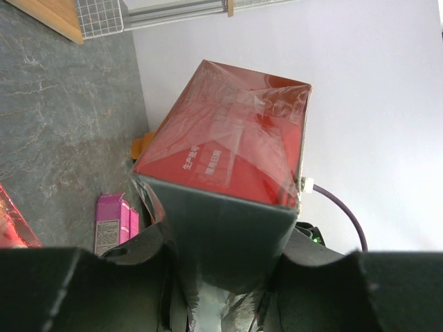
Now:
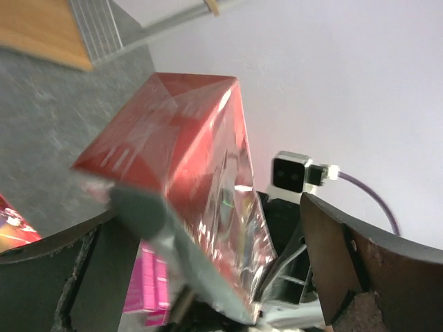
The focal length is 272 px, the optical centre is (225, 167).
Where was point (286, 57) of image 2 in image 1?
[270, 71]
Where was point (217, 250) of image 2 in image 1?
hidden
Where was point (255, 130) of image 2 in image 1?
hidden
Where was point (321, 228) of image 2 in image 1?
on the gripper
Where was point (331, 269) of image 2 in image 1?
on the gripper
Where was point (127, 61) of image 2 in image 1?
[113, 43]
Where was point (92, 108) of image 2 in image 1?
[78, 86]
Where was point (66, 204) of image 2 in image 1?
[45, 189]
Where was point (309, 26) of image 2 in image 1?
[295, 47]
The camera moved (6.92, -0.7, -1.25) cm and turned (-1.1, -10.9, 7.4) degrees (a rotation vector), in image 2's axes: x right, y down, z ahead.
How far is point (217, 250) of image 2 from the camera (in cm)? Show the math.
Match in image 1: hidden, so can't triangulate
Depth ≈ 12.0 cm
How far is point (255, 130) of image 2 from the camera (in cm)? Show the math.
Match in image 1: hidden, so can't triangulate
Depth ≈ 83.9 cm
